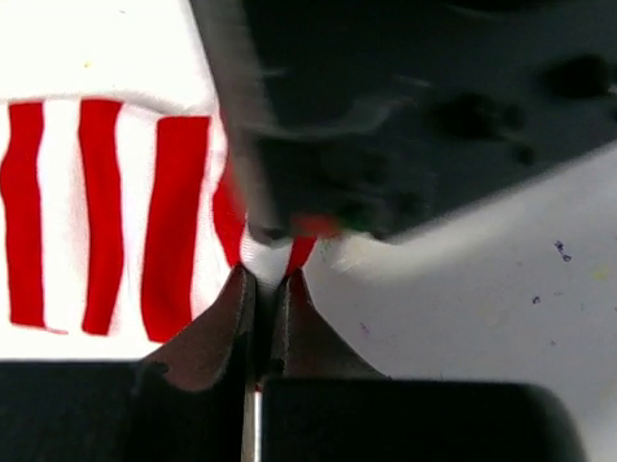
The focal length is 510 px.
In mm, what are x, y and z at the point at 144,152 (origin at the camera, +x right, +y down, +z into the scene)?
(-55, -26, 167)

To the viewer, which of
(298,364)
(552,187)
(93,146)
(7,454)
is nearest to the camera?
(7,454)

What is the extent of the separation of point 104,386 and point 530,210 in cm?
14.4

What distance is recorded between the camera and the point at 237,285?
4.83 inches

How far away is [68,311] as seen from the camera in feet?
0.57

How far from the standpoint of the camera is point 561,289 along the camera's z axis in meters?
0.15

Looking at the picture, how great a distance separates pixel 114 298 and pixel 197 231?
0.122ft

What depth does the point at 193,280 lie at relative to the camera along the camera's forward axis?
6.50 inches

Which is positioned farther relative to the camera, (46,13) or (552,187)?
(46,13)

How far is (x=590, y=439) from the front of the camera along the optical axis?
0.15 m

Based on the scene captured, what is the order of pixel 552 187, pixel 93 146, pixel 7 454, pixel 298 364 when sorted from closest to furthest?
pixel 7 454, pixel 298 364, pixel 552 187, pixel 93 146

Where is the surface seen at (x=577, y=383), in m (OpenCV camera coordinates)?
(0.078, 0.045, 0.150)

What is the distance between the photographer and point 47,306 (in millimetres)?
176

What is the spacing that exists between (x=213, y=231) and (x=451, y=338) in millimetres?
82

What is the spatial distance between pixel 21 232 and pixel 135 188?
48mm

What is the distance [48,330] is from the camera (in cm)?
17.9

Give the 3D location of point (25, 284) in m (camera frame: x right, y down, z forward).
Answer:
(-0.101, 0.019, 0.177)

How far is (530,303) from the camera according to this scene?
153 millimetres

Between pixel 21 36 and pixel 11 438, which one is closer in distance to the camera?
pixel 11 438

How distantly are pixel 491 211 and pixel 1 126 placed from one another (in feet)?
0.57

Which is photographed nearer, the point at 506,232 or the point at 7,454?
the point at 7,454

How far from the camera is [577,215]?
0.15 m

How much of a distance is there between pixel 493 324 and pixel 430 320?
0.060 ft
